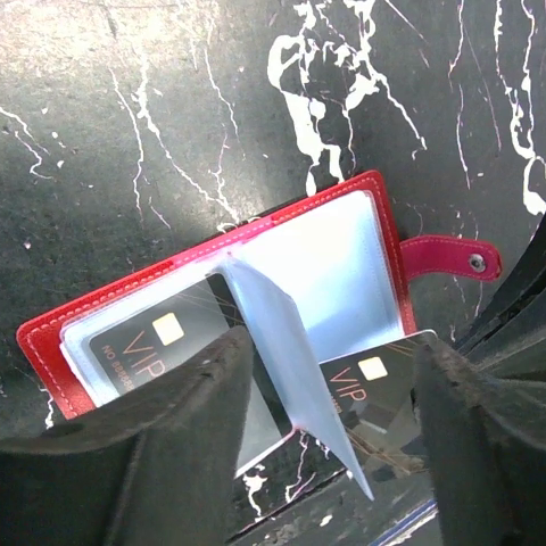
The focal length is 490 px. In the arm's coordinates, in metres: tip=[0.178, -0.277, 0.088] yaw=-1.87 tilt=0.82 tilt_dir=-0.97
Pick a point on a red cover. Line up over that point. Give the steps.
Red cover: at (438, 253)
Going straight down, the gripper lands at: (281, 307)
Error right in the image ≈ 0.095 m
Error up in the image ≈ 0.005 m
Image right, in the arm's axes = (cos(yaw), sin(yaw)) = (cos(-1.87), sin(-1.87)) = (-0.295, -0.956)
Image up, in the arm's axes = (-sin(yaw), cos(yaw)) = (0.956, -0.295)
Move = error right * image right + error up * image up = 0.095 * (-0.295, -0.956) + 0.005 * (0.956, -0.295) = (-0.023, -0.092) m
Goal = tip + move = (0.178, -0.277) + (-0.023, -0.092) = (0.155, -0.369) m
Length of the move = sqrt((-0.023)^2 + (-0.092)^2) = 0.095 m
Already lined up (within 0.02 m)? 0.095 >= 0.02, so no
